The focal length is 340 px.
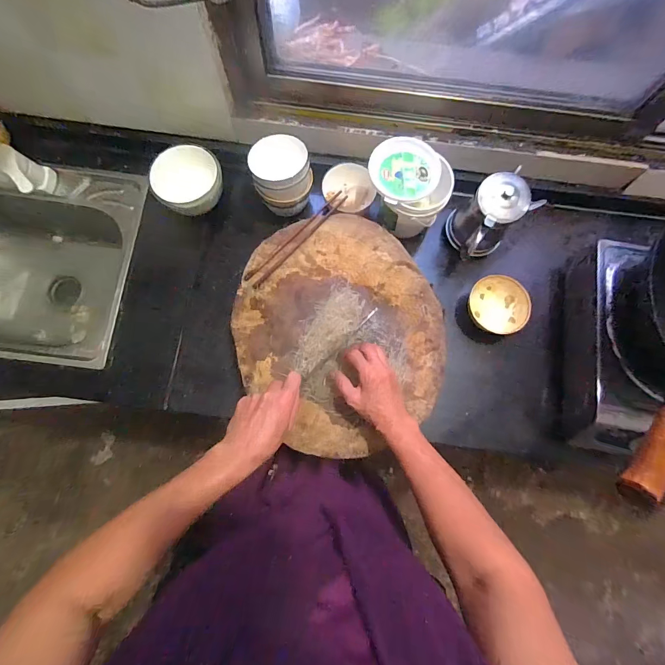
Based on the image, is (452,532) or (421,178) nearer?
(452,532)

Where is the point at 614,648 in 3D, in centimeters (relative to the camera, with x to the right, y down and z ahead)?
(95.4, 107.2, 116.6)

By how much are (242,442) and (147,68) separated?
2.256 feet

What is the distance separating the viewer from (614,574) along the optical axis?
3.991ft

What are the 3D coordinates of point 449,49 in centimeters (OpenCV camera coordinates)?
(23.5, -56.8, 69.0)

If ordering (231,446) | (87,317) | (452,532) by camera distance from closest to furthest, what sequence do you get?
(452,532)
(231,446)
(87,317)

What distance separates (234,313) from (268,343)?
82 mm

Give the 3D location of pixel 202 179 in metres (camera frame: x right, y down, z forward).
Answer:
(-0.253, -0.298, 0.668)

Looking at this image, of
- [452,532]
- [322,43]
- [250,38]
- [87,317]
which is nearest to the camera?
[452,532]

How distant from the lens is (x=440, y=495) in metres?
0.41

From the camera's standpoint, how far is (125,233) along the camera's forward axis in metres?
0.71

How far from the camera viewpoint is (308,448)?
22.32 inches

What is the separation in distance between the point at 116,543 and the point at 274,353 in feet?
1.07

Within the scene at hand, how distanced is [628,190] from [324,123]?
61.7 centimetres

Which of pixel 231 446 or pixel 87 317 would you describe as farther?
pixel 87 317

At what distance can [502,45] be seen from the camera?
704 mm

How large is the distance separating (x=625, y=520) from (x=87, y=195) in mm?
1904

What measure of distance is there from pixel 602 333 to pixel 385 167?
47.3 centimetres

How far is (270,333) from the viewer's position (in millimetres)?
598

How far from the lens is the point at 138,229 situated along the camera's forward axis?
0.72 metres

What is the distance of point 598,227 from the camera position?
0.74 m

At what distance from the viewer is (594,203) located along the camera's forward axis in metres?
0.72

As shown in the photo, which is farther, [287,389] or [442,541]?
[287,389]
